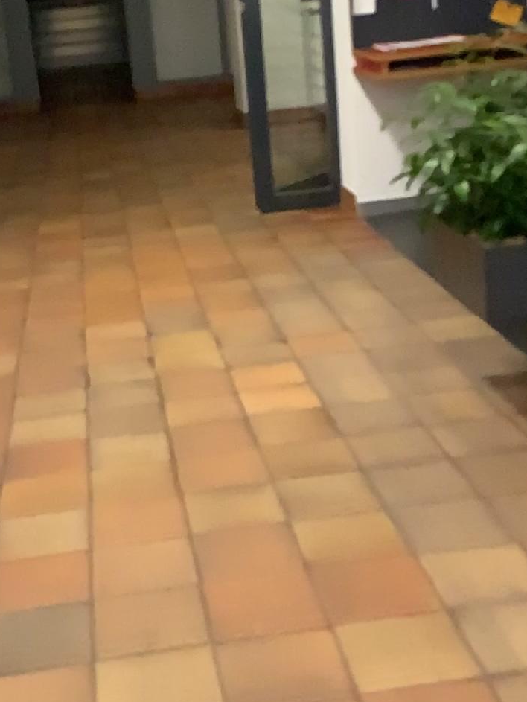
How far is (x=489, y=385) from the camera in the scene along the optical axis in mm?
3812

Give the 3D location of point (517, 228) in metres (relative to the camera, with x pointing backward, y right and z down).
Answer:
(-3.31, 0.71, -0.34)

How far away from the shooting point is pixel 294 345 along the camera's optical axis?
4297 millimetres

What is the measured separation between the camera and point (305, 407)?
12.2 feet

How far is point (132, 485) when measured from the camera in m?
3.26

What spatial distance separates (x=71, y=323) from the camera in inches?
186

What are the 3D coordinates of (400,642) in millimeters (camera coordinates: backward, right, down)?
(-2450, 279, 596)

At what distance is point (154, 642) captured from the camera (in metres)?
2.52

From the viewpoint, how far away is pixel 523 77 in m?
3.67

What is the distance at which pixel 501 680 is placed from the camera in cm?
230

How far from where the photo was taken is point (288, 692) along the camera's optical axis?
7.60 feet

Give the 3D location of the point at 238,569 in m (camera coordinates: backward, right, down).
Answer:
(-2.78, -0.06, 0.51)
